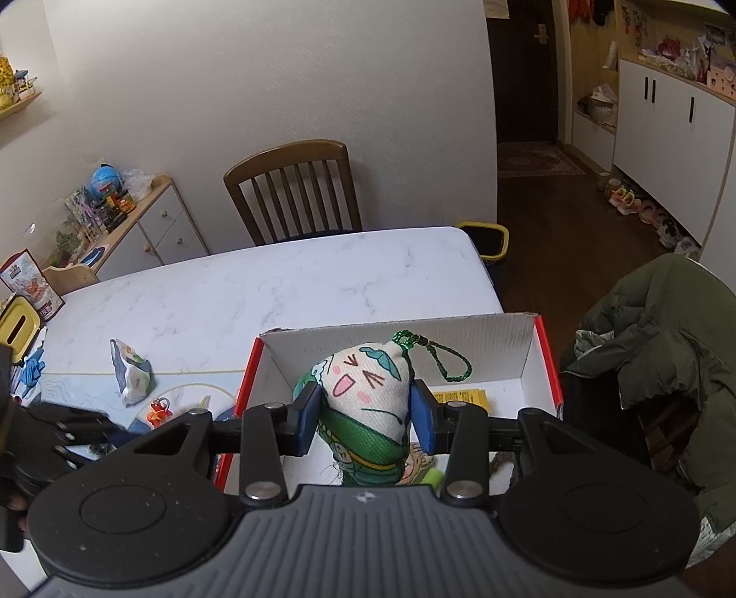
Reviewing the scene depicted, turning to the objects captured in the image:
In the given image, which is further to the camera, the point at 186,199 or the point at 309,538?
the point at 186,199

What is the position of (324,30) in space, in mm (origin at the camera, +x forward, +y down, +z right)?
(842, -903, -134)

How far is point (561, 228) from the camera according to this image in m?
1.712

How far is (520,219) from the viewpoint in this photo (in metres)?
1.838

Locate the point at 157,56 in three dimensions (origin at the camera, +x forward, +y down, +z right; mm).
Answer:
(825, -920, -766)

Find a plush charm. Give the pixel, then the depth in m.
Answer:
(368, 405), 0.121 m

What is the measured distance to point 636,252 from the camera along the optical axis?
4.811 feet

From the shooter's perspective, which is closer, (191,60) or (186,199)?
(191,60)

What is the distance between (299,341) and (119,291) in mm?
663

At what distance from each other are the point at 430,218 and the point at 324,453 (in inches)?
47.15

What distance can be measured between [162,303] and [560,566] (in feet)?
2.399

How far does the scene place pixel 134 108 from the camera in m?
0.952

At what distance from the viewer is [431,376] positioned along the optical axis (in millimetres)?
367

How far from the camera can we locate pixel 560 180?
208.4cm

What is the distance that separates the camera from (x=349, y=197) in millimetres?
1145

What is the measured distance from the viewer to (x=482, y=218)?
136.9 cm

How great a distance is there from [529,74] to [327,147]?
2.248 m

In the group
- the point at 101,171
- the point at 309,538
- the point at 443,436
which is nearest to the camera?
the point at 309,538
